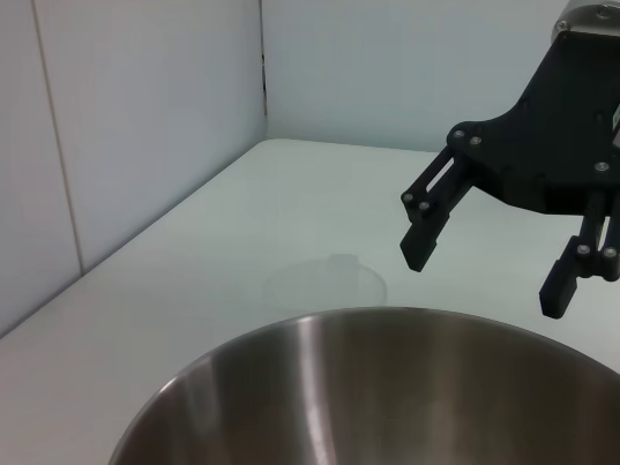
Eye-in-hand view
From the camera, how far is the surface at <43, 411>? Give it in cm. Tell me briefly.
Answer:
Depth: 41.3 cm.
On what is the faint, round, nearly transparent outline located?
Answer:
The faint round outline is on the white, flat surface.
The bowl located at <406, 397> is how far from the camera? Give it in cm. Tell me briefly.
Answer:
I'd estimate 33.9 cm.
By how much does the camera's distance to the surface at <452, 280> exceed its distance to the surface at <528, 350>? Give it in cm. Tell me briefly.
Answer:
It's 22.4 cm deeper.
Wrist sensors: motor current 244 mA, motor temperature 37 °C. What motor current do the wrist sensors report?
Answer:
The reported motor current is 244 mA.
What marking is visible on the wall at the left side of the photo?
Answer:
A thin, nearly vertical seam line runs down the wall.
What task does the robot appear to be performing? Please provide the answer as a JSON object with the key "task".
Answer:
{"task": "positioning an open gripper near a metal bowl-like container; the exact goal is unclear"}
